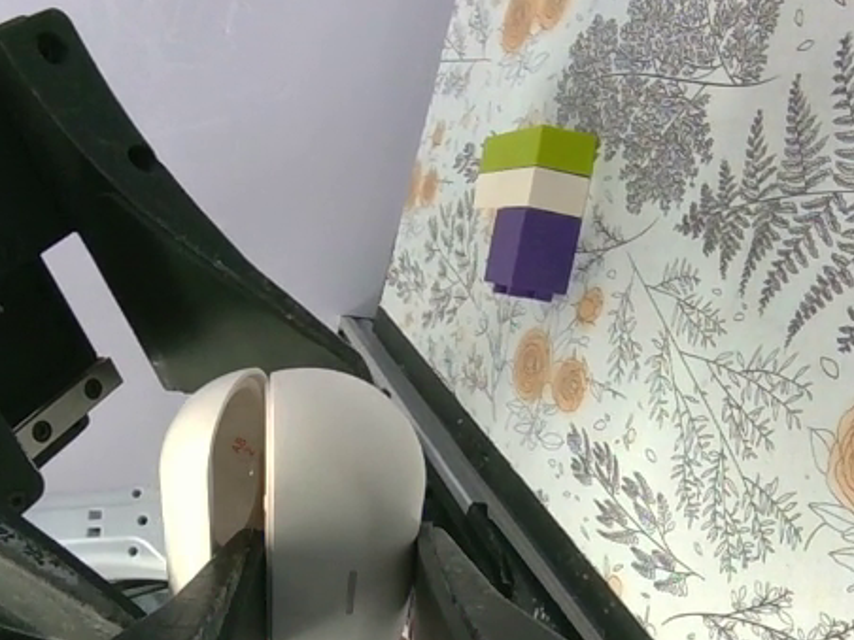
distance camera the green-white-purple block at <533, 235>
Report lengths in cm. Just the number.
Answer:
40.3
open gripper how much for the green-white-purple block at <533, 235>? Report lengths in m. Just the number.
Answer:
0.043
